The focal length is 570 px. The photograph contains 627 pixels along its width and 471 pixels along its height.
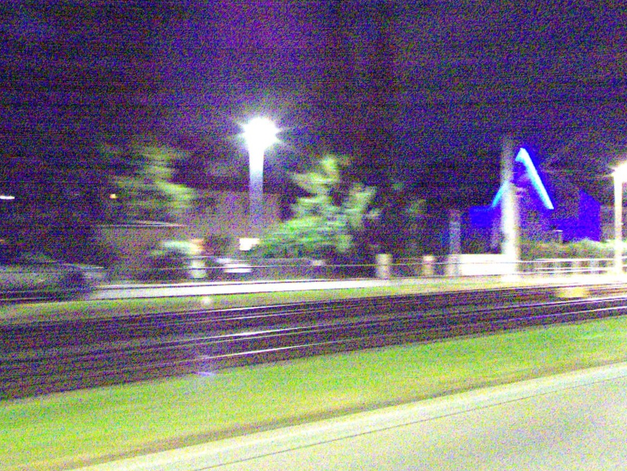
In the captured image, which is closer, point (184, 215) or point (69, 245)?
point (69, 245)

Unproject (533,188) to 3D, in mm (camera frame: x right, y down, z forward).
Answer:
(23291, -4861, 65074)

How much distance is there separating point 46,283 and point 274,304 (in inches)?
238

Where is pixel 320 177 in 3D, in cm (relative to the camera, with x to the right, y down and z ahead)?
(26, -259, 2666)

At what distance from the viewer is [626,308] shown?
1315 cm

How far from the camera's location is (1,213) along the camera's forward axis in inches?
831

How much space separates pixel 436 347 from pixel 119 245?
633 inches

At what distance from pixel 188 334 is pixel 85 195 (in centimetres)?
1670

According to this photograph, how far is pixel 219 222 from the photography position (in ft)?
132

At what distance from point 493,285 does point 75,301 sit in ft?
45.6

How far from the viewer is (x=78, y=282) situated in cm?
1283

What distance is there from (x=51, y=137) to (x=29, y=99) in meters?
2.65

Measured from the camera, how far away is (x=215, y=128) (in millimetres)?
45744

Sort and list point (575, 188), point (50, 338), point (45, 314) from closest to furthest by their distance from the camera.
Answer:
point (50, 338), point (45, 314), point (575, 188)

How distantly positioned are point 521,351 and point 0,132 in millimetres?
18431

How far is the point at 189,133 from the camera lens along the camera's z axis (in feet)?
141

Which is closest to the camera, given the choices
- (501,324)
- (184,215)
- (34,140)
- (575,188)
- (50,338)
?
(50,338)

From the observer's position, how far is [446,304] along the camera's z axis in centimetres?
1353

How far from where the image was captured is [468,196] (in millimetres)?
61980

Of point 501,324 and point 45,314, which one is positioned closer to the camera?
point 501,324

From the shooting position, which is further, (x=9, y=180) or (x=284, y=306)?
(x=9, y=180)

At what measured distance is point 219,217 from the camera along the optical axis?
132 ft

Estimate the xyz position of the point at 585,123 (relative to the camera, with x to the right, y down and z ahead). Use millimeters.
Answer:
(9670, -3868, 22086)
